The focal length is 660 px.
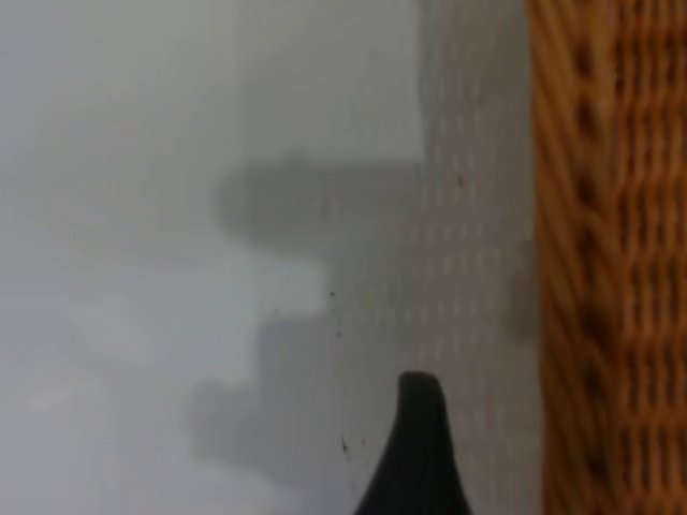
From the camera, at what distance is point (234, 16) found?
221 mm

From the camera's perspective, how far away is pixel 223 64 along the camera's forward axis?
0.221m

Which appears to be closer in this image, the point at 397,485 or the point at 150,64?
the point at 397,485

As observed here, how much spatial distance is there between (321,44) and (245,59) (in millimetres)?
26

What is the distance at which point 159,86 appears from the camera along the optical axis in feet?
0.723

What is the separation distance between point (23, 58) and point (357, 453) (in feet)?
0.564

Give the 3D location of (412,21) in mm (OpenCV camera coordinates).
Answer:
(21, -81, 221)

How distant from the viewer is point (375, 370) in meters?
0.221

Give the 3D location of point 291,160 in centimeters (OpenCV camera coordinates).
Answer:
(-2.0, -3.5, 22.1)

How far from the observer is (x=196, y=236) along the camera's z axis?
220mm

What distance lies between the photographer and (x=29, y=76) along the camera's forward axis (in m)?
0.220

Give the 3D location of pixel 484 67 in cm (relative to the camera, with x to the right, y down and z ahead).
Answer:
(4.4, -6.6, 22.0)

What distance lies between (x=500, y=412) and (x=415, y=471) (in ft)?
0.451

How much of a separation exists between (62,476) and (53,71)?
0.440ft

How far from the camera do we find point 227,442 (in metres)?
0.220

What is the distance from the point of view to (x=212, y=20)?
221 millimetres

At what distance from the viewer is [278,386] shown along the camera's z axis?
0.722 ft

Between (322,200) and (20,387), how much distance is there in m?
0.117

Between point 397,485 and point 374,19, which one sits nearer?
point 397,485

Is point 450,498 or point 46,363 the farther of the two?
point 46,363

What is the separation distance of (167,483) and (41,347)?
0.061 m
